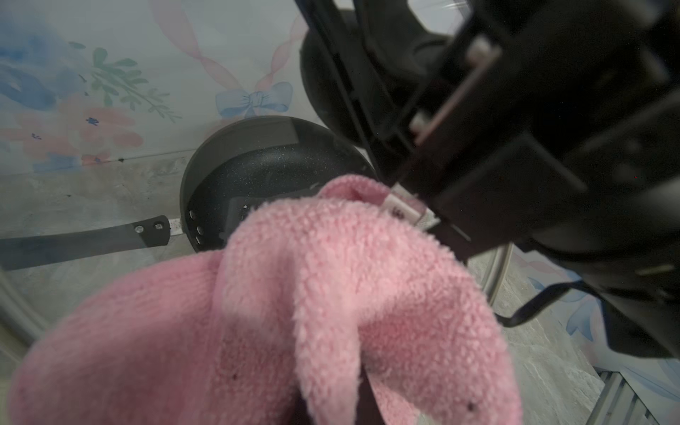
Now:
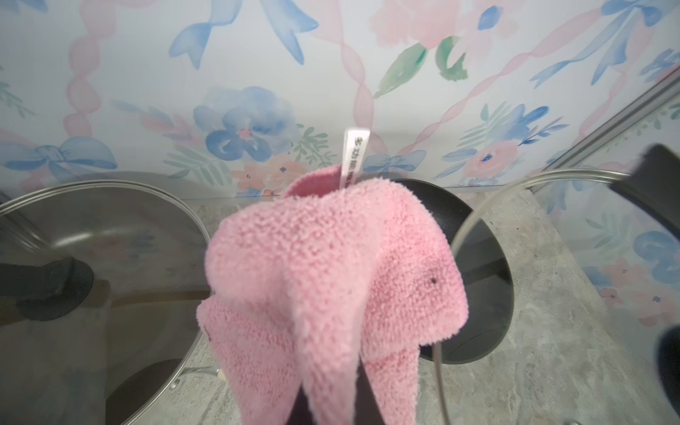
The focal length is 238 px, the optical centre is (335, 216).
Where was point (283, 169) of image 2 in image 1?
[92, 121]
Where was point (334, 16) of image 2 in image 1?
out of view
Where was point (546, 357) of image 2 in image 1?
hidden
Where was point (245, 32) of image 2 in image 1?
out of view
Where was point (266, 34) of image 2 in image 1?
out of view
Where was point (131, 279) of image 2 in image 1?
out of view
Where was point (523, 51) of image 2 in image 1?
out of view
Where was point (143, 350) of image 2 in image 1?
out of view
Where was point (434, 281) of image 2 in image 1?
moved
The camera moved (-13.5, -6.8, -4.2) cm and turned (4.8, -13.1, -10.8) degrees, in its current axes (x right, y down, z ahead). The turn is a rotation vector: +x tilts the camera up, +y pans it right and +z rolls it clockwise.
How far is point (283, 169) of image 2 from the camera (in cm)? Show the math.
In image 1: (92, 121)
Lens distortion: small
Corrected for the turn = (92, 121) rotated by (-4.8, 13.1, 10.8) degrees = (203, 126)
Shift in x = 203 − 283 = -80 px
Pixels from centre = 203 − 335 = -132 px
Depth = (focal length × move right − pixels from centre × move ahead) ÷ shift = (238 × (-13.5) − (-132) × (-4.2)) ÷ (-80) = (-3213 − 554.4) ÷ (-80) = -3767.4 ÷ (-80) = 47.1 cm
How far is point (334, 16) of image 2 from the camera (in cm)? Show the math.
In image 1: out of view, so can't triangulate
Depth by eye ≈ 28.2 cm
